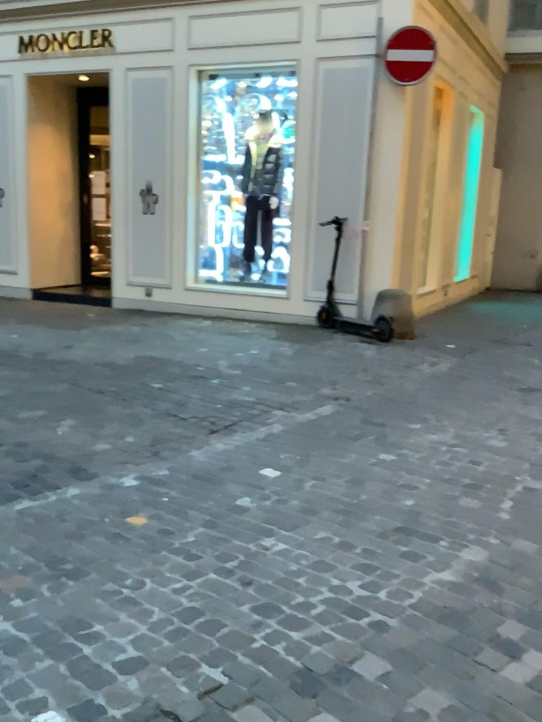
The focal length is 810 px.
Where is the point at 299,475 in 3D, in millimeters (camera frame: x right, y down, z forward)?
(143, 576, 4030)

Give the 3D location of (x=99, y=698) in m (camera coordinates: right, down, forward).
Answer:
(-0.46, 0.90, 2.13)

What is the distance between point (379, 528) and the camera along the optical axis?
3.35m

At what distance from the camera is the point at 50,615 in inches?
101

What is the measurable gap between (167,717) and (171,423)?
2948 millimetres

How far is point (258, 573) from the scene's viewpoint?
290cm

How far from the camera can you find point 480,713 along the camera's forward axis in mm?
2147

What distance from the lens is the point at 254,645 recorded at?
2.41m

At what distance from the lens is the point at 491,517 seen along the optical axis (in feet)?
11.5

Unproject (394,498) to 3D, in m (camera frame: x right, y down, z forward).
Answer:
(0.57, 0.63, 3.72)

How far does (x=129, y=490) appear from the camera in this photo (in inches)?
148

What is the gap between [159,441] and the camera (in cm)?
455

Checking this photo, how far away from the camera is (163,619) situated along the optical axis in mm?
2549
